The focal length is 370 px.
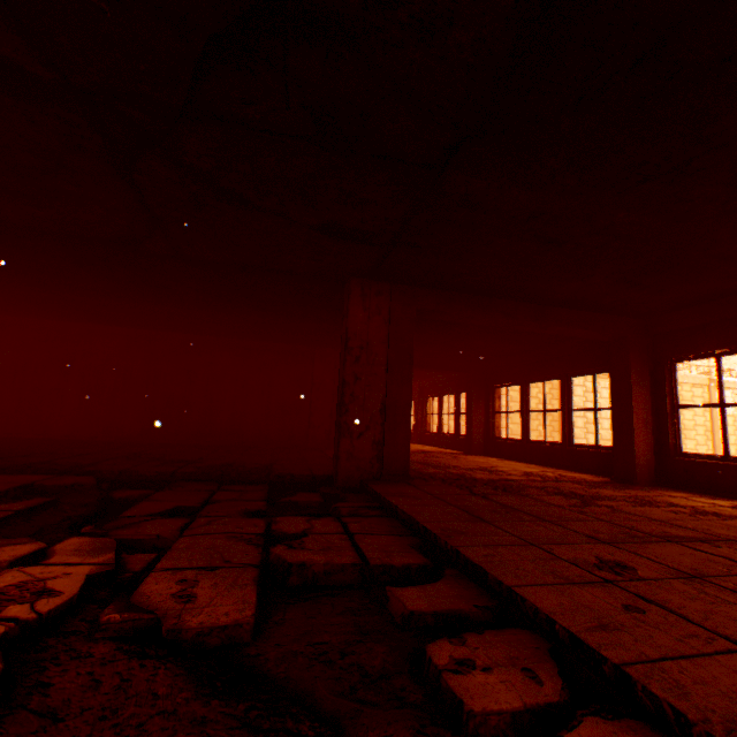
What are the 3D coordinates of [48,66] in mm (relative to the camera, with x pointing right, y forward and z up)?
(-1831, 2111, 1732)

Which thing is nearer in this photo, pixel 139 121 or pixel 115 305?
pixel 139 121

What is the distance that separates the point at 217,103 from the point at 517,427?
47295mm

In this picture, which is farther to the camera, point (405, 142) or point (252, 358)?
point (252, 358)

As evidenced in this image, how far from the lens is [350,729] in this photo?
1.03m

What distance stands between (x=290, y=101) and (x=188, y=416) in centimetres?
811

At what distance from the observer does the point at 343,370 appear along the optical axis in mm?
4836

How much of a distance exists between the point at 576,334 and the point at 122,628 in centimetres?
656

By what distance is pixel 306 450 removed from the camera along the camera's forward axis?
28.0 ft

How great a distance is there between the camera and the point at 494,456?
9.95 meters

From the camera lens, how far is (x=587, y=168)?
2.73m

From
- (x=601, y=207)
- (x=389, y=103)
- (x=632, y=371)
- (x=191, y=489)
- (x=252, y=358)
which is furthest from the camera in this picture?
(x=252, y=358)

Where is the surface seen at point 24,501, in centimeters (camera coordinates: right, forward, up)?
(-266, 285, -103)

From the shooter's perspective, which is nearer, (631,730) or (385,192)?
(631,730)

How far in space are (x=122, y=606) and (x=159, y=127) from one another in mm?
2953

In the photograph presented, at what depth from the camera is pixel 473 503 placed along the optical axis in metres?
3.49

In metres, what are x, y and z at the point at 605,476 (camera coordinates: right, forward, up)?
(4.22, 6.58, -1.92)

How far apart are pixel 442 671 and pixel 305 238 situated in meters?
3.78

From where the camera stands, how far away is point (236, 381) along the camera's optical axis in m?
9.25

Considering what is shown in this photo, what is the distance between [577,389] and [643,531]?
51.2m

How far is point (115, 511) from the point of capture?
3207 millimetres

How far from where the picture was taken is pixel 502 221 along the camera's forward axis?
3482 mm

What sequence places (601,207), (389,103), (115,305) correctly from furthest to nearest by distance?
(115,305) → (601,207) → (389,103)
